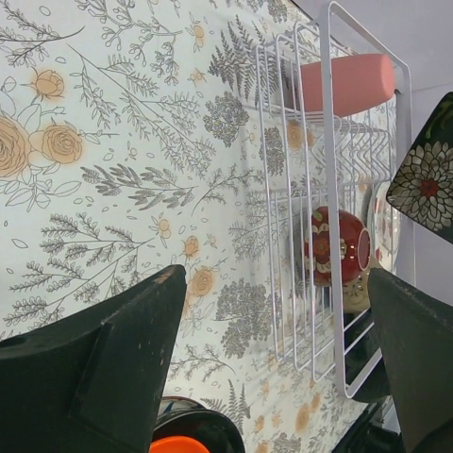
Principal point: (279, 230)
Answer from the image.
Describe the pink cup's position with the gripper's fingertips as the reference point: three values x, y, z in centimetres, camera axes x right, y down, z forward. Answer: (9.9, -19.5, 27.9)
